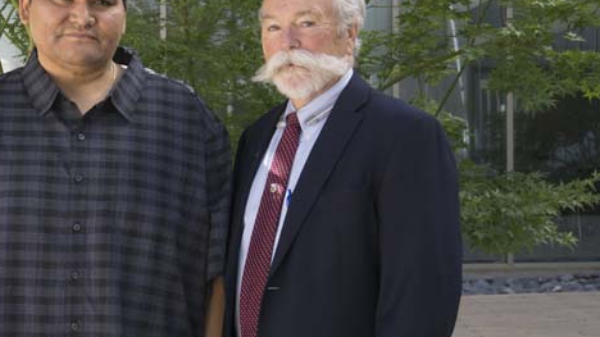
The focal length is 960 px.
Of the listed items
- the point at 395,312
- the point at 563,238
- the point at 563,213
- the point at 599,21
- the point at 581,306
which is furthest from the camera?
the point at 563,213

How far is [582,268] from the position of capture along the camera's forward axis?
1098 cm

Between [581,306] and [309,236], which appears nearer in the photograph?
[309,236]

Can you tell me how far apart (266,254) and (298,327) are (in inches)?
7.9

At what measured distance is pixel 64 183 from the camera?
230 cm

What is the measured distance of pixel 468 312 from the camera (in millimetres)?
8792

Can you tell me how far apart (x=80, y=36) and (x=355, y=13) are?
0.70m

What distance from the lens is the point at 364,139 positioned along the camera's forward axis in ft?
7.54

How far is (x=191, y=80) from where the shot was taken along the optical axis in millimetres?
4041

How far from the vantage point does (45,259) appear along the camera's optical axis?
7.44 ft

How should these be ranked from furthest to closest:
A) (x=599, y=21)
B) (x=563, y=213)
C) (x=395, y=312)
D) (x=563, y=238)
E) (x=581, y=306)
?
(x=563, y=213) → (x=581, y=306) → (x=563, y=238) → (x=599, y=21) → (x=395, y=312)

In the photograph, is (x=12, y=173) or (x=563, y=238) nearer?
(x=12, y=173)

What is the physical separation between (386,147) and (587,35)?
466 centimetres

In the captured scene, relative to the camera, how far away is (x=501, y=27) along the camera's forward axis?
441 centimetres

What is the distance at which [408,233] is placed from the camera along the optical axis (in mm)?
2197

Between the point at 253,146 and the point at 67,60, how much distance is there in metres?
0.56

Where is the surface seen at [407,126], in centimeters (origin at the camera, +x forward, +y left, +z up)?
(228, -25, 10)

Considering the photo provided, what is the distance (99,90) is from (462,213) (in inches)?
88.8

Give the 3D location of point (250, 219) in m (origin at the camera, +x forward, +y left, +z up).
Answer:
(2.44, 0.13, -0.13)

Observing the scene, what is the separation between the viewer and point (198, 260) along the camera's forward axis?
7.98ft

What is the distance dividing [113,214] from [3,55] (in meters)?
4.00

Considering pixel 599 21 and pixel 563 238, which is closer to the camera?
pixel 599 21

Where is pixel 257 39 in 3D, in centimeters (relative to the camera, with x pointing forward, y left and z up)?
(413, 19, 56)
